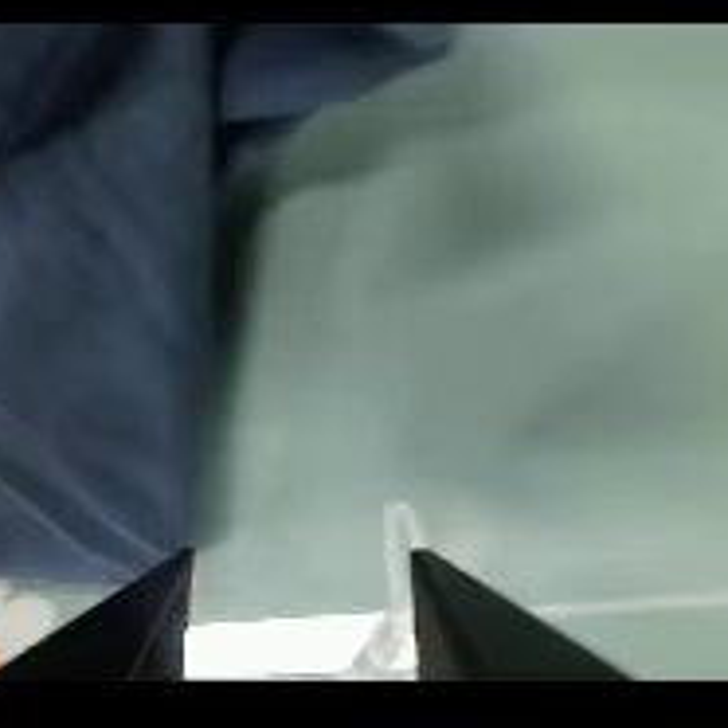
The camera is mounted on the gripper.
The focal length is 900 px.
the point at 1,115 observed depth: 20.0 centimetres
the point at 119,56 depth: 18.1 centimetres
estimated depth of the point at 127,502: 23.3 centimetres
Distance (the point at 138,420, the point at 350,495): 5.8 centimetres
viewer distance to the point at 350,495: 20.1 centimetres
nearer to lens (the point at 346,248 / the point at 616,80): the point at 616,80
the point at 138,420 distance to camera: 22.0 centimetres
